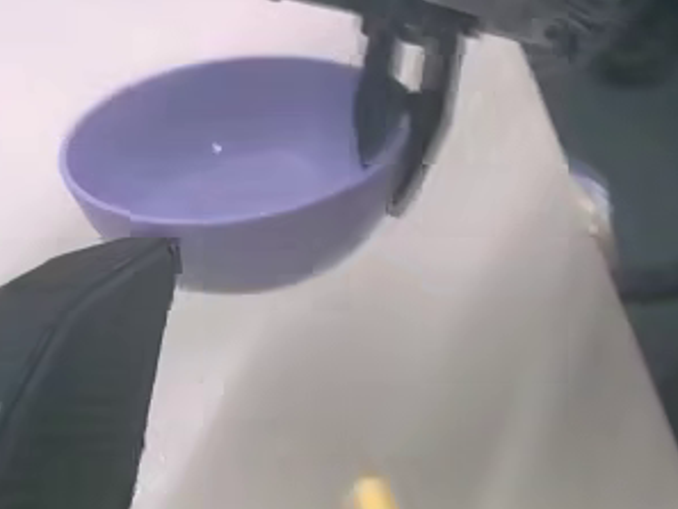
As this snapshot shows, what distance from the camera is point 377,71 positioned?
0.308 metres

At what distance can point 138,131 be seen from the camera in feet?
1.225

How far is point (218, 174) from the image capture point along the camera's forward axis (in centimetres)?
38.0

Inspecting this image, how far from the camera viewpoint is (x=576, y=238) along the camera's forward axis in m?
0.487

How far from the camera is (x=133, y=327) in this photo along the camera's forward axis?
0.287ft

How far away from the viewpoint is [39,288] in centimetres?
7.9

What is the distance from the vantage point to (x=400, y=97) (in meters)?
0.308

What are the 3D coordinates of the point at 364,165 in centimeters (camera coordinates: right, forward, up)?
(0.9, 32.2, 3.2)

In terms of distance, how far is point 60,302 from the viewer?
76 millimetres

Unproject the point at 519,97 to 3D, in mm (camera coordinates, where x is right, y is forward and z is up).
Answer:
(114, 557, 100)

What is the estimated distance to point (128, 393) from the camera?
0.281ft
